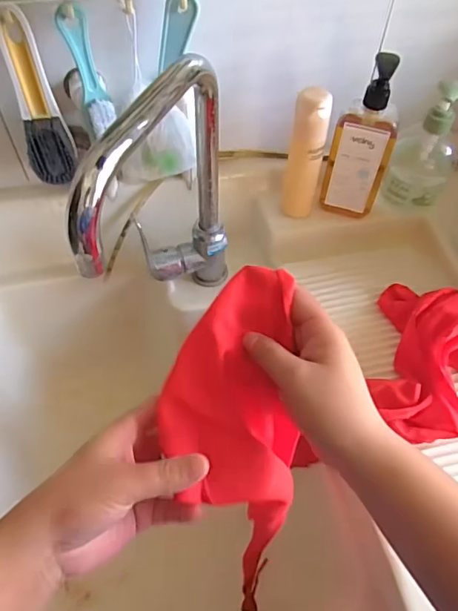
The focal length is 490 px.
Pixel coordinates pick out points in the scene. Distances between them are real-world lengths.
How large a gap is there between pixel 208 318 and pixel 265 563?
49.0 centimetres

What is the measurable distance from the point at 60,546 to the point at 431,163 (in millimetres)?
578

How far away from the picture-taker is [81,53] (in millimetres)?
483

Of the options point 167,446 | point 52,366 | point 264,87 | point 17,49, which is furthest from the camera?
point 52,366

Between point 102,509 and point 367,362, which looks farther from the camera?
point 367,362

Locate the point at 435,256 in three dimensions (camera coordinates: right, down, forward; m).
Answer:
(0.266, -0.064, 0.631)

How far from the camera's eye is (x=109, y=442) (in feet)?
1.027

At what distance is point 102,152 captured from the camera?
13.24 inches

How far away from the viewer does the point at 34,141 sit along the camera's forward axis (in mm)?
522

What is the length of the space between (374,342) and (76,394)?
453 mm

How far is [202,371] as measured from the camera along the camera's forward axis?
1.071 ft

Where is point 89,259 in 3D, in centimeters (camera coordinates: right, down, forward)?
(-10.2, -3.3, 35.6)

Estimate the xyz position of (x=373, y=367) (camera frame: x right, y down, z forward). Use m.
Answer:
(0.163, 0.070, 0.554)

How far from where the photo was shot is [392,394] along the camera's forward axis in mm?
495

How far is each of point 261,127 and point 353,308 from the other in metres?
0.273

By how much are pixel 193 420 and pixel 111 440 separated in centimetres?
5.4

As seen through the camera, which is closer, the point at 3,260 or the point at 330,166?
the point at 330,166

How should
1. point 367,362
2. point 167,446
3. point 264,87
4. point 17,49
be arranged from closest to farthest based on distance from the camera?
point 167,446 < point 17,49 < point 367,362 < point 264,87

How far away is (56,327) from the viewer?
28.74 inches

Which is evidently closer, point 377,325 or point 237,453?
point 237,453

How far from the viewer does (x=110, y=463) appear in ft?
0.991

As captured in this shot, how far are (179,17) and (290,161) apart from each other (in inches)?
7.88

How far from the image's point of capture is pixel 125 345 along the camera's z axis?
0.785 m
